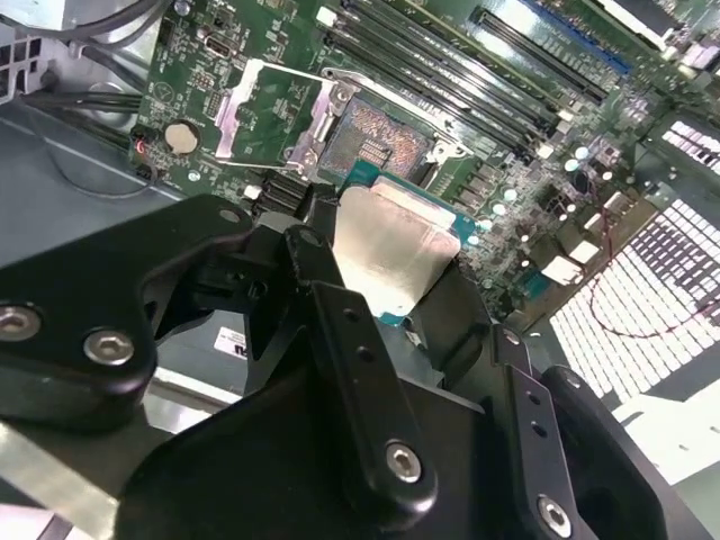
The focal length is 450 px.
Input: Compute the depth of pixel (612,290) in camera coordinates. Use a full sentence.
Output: Pixel (612,290) is at a depth of 0.278 m.
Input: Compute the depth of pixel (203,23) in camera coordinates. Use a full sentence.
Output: Pixel (203,23) is at a depth of 0.249 m.
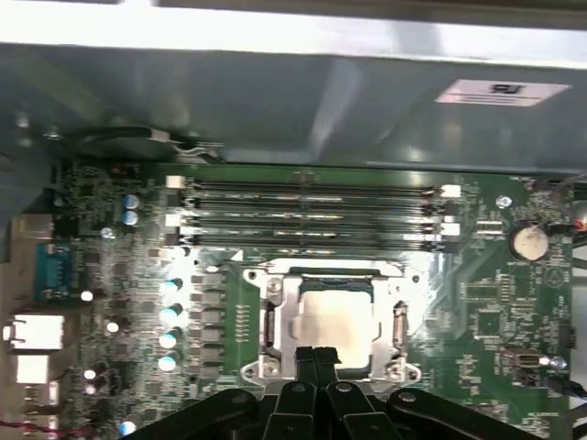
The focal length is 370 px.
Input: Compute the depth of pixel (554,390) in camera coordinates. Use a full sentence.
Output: Pixel (554,390) is at a depth of 0.213 m.
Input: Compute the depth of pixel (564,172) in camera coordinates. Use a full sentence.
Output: Pixel (564,172) is at a depth of 0.208 m.
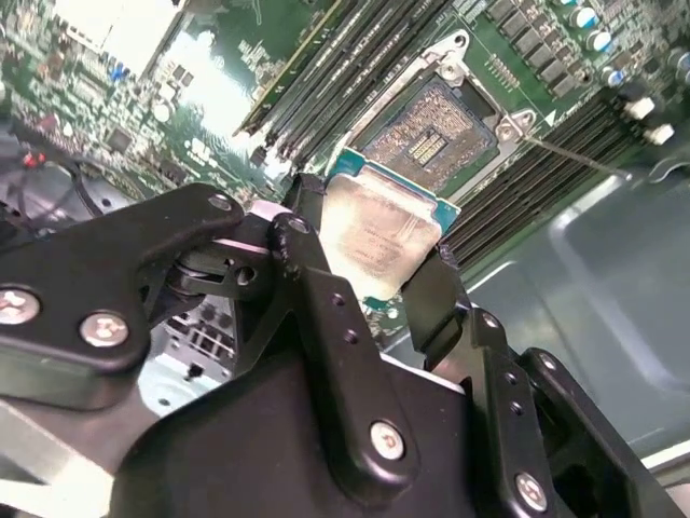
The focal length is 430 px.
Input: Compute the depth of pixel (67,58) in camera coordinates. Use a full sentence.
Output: Pixel (67,58) is at a depth of 0.216 m.
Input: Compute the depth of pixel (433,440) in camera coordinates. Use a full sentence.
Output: Pixel (433,440) is at a depth of 0.075 m.
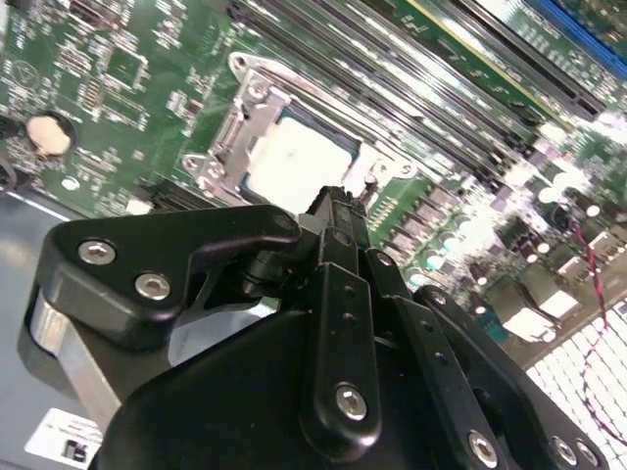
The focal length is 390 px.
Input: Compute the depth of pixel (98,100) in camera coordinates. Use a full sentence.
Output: Pixel (98,100) is at a depth of 0.186 m.
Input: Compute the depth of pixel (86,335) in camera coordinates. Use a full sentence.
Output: Pixel (86,335) is at a depth of 0.066 m.
